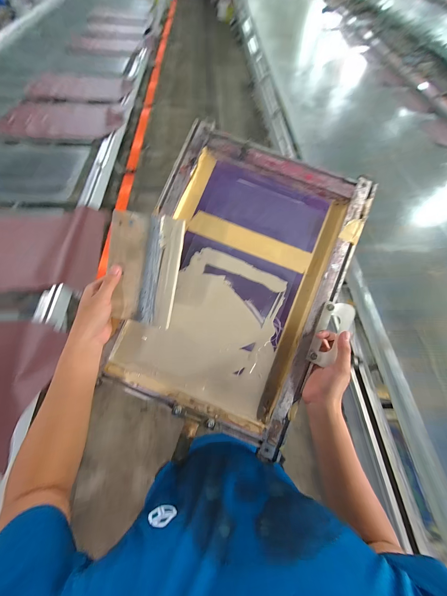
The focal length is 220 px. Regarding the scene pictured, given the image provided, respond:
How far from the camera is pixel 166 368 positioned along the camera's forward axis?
42.8cm

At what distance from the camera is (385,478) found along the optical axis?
567 mm

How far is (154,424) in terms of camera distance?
1249 mm

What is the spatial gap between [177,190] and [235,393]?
417 mm

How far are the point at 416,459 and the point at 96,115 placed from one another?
2122 millimetres

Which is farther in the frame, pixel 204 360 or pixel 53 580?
pixel 204 360

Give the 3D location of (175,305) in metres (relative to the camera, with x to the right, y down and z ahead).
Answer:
(-0.097, 0.015, 0.441)

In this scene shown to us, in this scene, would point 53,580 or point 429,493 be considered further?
point 429,493

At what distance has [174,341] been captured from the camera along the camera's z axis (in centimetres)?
43.9

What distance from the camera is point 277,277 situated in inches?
17.54

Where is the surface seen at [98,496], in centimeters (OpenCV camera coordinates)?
(-61.2, 97.2, 106.2)

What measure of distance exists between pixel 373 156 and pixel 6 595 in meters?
2.053

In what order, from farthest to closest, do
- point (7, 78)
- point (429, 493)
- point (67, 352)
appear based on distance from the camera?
point (7, 78) > point (429, 493) > point (67, 352)

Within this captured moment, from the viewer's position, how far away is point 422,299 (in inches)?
32.96

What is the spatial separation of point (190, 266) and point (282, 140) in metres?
1.253

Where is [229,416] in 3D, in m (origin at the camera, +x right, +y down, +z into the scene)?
(0.011, 0.217, 0.397)

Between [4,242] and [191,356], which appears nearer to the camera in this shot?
[191,356]

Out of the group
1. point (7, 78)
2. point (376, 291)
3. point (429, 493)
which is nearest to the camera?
point (429, 493)

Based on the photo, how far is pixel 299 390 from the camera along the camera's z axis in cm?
40.0

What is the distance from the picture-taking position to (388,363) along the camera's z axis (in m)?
0.745

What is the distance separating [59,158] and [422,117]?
2.239m

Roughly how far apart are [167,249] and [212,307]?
14.8 cm

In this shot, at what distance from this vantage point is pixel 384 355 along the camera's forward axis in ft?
2.485
